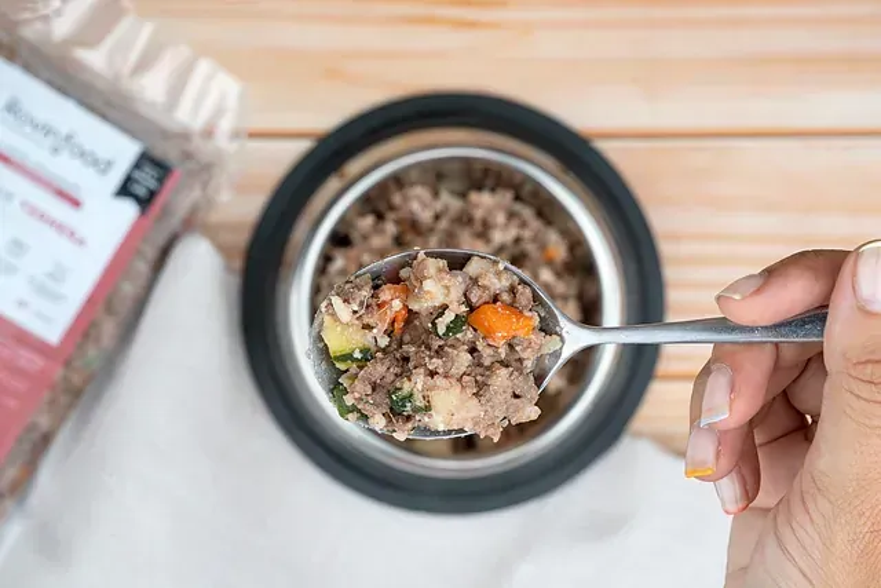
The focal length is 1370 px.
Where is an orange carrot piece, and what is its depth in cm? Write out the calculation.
Position in the image: (501, 322)
Opposite edges: (468, 318), (534, 327)
Apparent size = √((534 − 468)² + (327 − 318)²) = 67 px
Real size ≈ 1.8 cm
Distance from the camera = focal length × real size ÷ apparent size = 1370 × 1.8 ÷ 67 = 36.8 cm
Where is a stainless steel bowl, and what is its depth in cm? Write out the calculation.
Position in the image: (446, 167)
Opposite edges: (298, 439), (591, 150)
Apparent size = √((591 − 298)² + (439 − 150)²) = 412 px
Real size ≈ 13.5 cm
Distance from the camera = focal length × real size ÷ apparent size = 1370 × 13.5 ÷ 412 = 44.9 cm
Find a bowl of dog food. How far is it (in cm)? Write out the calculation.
Position in the image: (472, 210)
Opposite edges: (377, 110), (547, 490)
Apparent size = √((547 − 377)² + (490 − 110)²) = 416 px
Real size ≈ 13.7 cm
Distance from the camera = focal length × real size ÷ apparent size = 1370 × 13.7 ÷ 416 = 45.1 cm
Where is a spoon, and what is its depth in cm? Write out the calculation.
Position in the image: (573, 328)
Opposite edges: (313, 324), (821, 332)
Apparent size = √((821 − 313)² + (332 − 324)²) = 508 px
Real size ≈ 14.1 cm
Distance from the camera = focal length × real size ÷ apparent size = 1370 × 14.1 ÷ 508 = 38.0 cm
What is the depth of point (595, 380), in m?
0.441
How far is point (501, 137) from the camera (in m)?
0.456
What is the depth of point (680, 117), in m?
0.467
